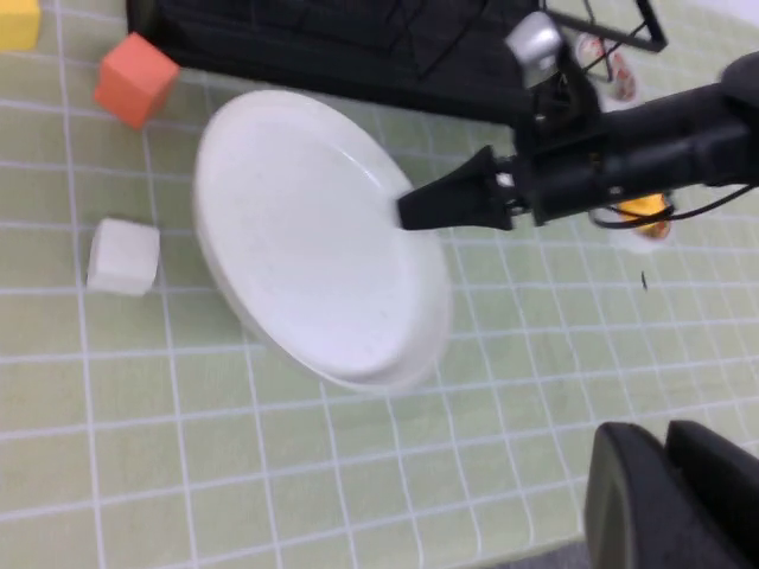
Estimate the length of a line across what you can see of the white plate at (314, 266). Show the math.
Actual span ≈ 20.1 cm
Edges: (243, 96), (392, 388)
Span in pixels = √((392 - 243)² + (388 - 96)²) = 328 px
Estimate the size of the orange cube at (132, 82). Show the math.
Actual span ≈ 5.3 cm
Edges: (110, 111), (157, 50)
Span in pixels = √((157 - 110)² + (111 - 50)²) = 77 px
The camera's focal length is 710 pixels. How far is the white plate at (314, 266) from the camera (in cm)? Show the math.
Distance = focal length × actual span / span in pixels = 710 × 20.1 / 328 = 43.5 cm
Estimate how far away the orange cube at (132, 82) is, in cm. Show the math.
Distance = focal length × actual span / span in pixels = 710 × 5.3 / 77 = 48.9 cm
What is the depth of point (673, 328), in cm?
68.6
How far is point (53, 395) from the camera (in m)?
0.403
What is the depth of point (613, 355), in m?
0.632
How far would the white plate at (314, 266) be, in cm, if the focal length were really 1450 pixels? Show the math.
Distance = focal length × actual span / span in pixels = 1450 × 20.1 / 328 = 88.9 cm
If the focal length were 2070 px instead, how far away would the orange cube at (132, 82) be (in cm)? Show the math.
Distance = focal length × actual span / span in pixels = 2070 × 5.3 / 77 = 142.5 cm
